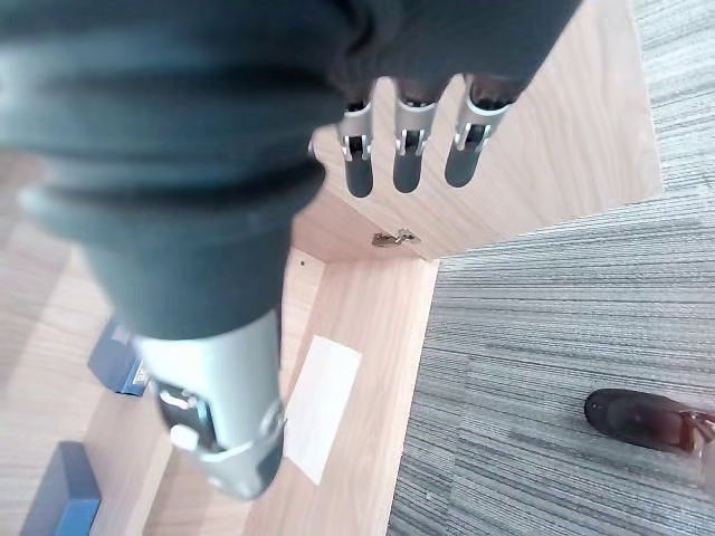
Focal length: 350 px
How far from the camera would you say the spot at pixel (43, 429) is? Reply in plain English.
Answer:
Somewhere near 49.5 cm.
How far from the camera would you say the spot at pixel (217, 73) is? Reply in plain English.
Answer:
Somewhere near 4.8 cm.
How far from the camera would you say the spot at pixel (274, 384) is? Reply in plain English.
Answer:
Somewhere near 9.0 cm.
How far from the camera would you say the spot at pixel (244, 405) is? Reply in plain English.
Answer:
Somewhere near 8.3 cm.
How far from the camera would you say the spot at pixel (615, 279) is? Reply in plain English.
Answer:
Somewhere near 55.9 cm.
